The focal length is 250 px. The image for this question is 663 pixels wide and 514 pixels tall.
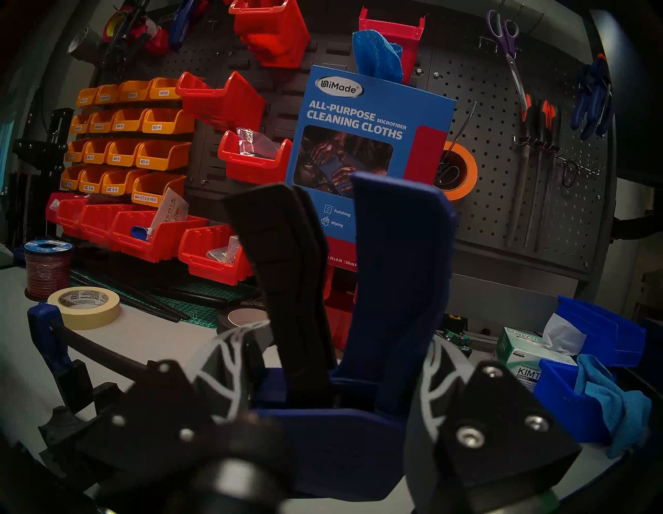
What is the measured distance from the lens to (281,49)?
1.352ft

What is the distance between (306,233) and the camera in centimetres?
7.7

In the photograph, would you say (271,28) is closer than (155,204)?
Yes

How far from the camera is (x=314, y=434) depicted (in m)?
0.090

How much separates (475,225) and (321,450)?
51.3cm

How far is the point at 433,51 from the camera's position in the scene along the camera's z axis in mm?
450

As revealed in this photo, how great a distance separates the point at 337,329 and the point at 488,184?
0.406 m

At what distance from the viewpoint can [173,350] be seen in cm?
32.3

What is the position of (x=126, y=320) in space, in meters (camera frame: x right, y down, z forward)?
(-0.316, 0.104, 0.357)

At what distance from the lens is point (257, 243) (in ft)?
0.261

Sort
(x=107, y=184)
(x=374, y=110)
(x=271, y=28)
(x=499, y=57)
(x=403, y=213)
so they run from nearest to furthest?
(x=403, y=213) < (x=374, y=110) < (x=271, y=28) < (x=499, y=57) < (x=107, y=184)

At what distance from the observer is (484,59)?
435mm

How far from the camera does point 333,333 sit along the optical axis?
0.414m

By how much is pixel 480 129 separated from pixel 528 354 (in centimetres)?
42.2

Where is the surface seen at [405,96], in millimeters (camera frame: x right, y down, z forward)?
(92, -186, 278)

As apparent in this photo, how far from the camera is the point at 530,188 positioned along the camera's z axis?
449mm

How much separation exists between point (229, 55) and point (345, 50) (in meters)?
0.266

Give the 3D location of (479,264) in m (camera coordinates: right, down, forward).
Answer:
(0.319, 0.019, 0.503)

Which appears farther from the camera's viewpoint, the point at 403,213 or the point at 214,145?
the point at 214,145

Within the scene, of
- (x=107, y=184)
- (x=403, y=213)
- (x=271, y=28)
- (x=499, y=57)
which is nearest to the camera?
(x=403, y=213)

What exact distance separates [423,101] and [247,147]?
10.75 inches

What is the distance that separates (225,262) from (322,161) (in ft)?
0.741

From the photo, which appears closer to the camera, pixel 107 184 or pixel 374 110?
pixel 374 110
